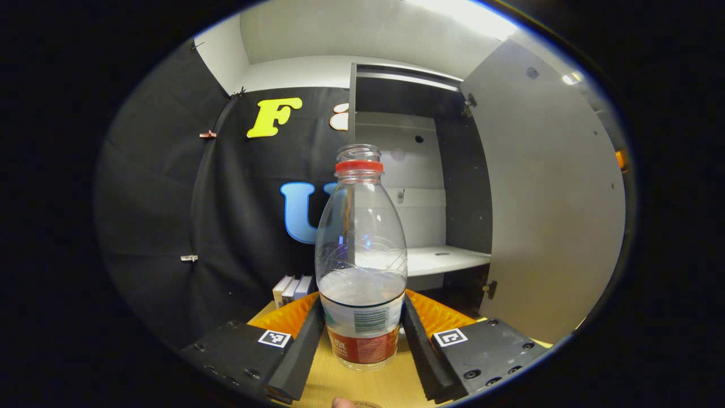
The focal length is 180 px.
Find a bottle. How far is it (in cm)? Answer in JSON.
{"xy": [361, 253], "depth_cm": 9.7}
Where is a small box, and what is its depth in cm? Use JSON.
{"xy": [278, 290], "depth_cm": 40.7}
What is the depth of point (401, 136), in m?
0.681
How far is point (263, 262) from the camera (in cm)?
72.1
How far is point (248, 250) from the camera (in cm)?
71.3
